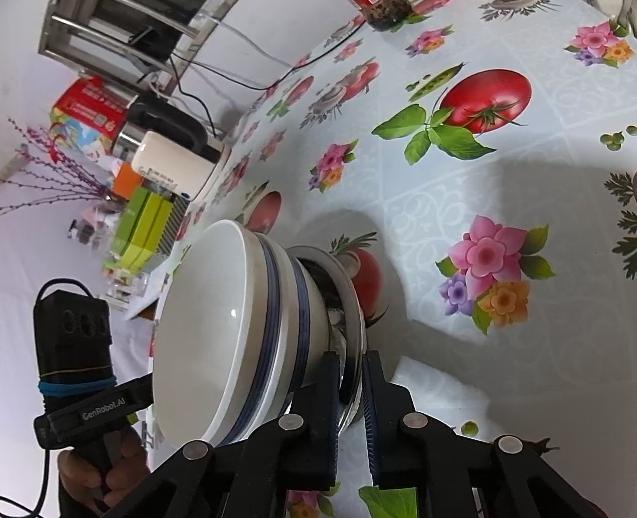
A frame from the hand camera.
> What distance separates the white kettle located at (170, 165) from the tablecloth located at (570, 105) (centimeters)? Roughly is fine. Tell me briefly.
About 61 cm.
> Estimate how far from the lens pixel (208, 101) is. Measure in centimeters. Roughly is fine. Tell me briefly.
Its depth is about 75 cm.
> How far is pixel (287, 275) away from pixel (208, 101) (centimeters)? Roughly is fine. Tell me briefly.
roughly 84 cm
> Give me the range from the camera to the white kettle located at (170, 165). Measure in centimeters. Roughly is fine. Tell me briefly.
Looks like 54 cm.
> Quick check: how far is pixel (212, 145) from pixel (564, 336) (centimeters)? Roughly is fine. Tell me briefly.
Somewhere around 64 cm.
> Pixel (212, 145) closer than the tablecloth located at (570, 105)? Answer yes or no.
No.
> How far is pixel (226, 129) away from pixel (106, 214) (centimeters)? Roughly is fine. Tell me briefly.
The distance is about 60 cm.
